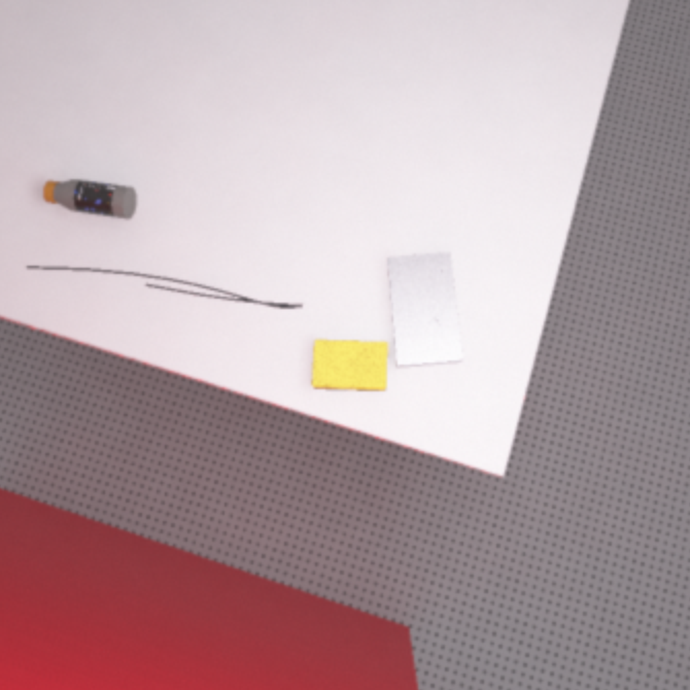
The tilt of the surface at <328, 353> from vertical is 90 degrees.
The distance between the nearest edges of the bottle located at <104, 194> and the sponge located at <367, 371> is 0.30 m.
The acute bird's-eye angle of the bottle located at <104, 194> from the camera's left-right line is 9 degrees.
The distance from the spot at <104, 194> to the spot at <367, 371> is 0.41 m.
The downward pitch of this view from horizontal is 78 degrees.
